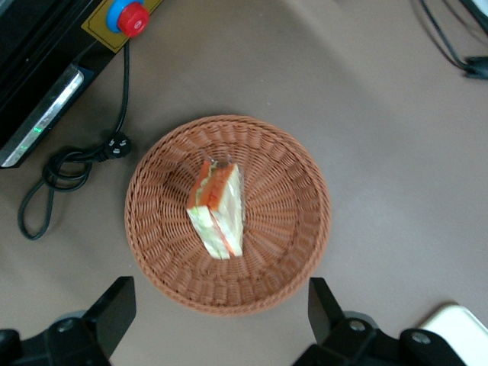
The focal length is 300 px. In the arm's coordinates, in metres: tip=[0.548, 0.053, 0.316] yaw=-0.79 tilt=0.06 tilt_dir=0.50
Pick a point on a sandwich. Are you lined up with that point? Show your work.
Sandwich: pixel (216, 210)
Where the gripper would land: (233, 207)
Offset right in the image ≈ -0.017 m
Offset up in the image ≈ 0.006 m
Image right, in the arm's axes = (cos(yaw), sin(yaw)) = (cos(-0.79), sin(-0.79)) = (0.704, -0.710)
Image up, in the arm's axes = (-sin(yaw), cos(yaw)) = (0.710, 0.704)
Move = offset right × image right + offset up × image up = -0.017 × (0.704, -0.710) + 0.006 × (0.710, 0.704) = (-0.008, 0.016) m
Goal = tip + move = (0.548, 0.053) + (-0.008, 0.016) = (0.540, 0.069) m
Length of the move = √((-0.008)² + 0.016²) = 0.018 m
Lined up (within 0.02 m)? 0.018 < 0.02, so yes
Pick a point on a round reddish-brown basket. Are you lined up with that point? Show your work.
Round reddish-brown basket: pixel (281, 229)
Where the gripper would land: (233, 207)
Offset right in the image ≈ 0.074 m
Offset up in the image ≈ -0.048 m
Image right, in the arm's axes = (cos(yaw), sin(yaw)) = (cos(-0.79), sin(-0.79)) = (0.704, -0.710)
Image up, in the arm's axes = (-sin(yaw), cos(yaw)) = (0.710, 0.704)
Move = offset right × image right + offset up × image up = 0.074 × (0.704, -0.710) + (-0.048) × (0.710, 0.704) = (0.018, -0.086) m
Goal = tip + move = (0.548, 0.053) + (0.018, -0.086) = (0.566, -0.033) m
Length of the move = √(0.018² + (-0.086)²) = 0.088 m
Lined up (within 0.02 m)? 0.088 ≥ 0.02, so no
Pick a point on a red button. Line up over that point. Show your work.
Red button: pixel (132, 17)
Where the gripper would land: (233, 207)
Offset right in the image ≈ -0.118 m
Offset up in the image ≈ 0.236 m
Image right, in the arm's axes = (cos(yaw), sin(yaw)) = (cos(-0.79), sin(-0.79)) = (0.704, -0.710)
Image up, in the arm's axes = (-sin(yaw), cos(yaw)) = (0.710, 0.704)
Move = offset right × image right + offset up × image up = -0.118 × (0.704, -0.710) + 0.236 × (0.710, 0.704) = (0.084, 0.250) m
Goal = tip + move = (0.548, 0.053) + (0.084, 0.250) = (0.632, 0.303) m
Length of the move = √(0.084² + 0.250²) = 0.264 m
Lined up to begin with (within 0.02 m)? 0.264 ≥ 0.02, so no
